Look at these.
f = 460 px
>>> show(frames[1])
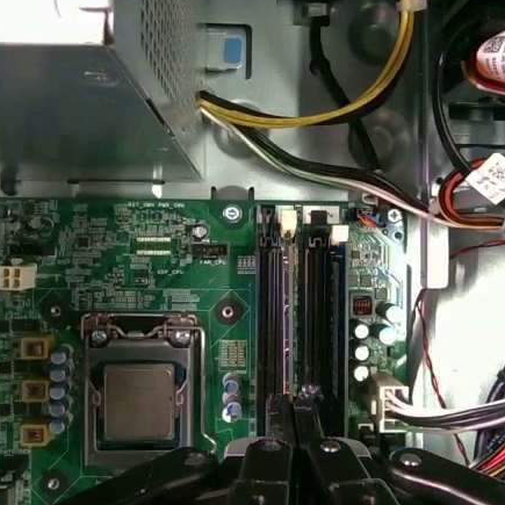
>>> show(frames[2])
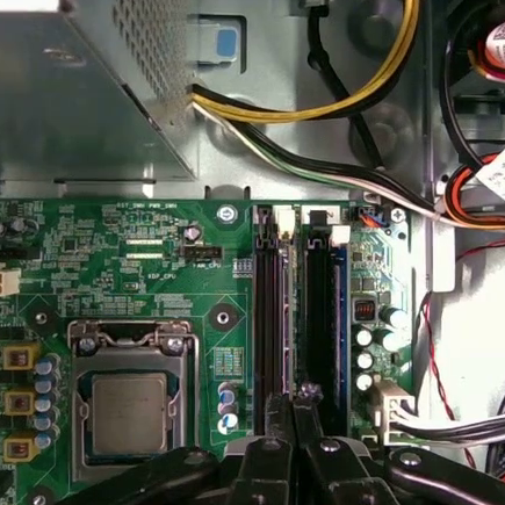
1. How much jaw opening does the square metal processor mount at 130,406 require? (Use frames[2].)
3.1 cm
